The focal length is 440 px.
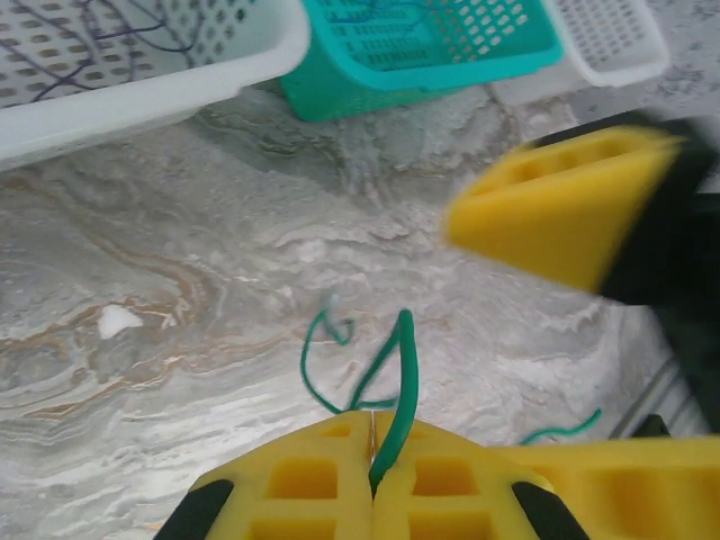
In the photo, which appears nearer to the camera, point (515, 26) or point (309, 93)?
point (309, 93)

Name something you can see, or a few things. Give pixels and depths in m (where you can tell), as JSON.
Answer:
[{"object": "green cable", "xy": [393, 360]}, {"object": "small white fleck", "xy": [113, 323], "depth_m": 0.245}]

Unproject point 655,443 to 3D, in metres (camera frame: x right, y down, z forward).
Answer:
(0.050, 0.030, 0.075)

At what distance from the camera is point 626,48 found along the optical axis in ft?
1.814

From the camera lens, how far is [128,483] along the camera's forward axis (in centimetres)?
23.0

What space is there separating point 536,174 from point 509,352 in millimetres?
293

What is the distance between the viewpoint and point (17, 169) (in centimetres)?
24.0

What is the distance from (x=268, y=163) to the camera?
1.059 feet

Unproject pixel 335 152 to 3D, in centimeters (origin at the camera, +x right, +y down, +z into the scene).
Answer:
(-2.4, -9.6, 35.7)

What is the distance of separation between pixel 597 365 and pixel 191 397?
404 mm

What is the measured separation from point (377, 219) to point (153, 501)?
0.242m

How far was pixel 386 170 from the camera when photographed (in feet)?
1.247

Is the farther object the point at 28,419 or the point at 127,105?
the point at 28,419

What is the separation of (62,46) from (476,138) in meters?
0.355

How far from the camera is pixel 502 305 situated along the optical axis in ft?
1.348

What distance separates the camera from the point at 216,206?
0.294 m

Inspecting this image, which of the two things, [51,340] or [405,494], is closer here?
[405,494]

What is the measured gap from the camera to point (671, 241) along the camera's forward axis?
0.449 feet
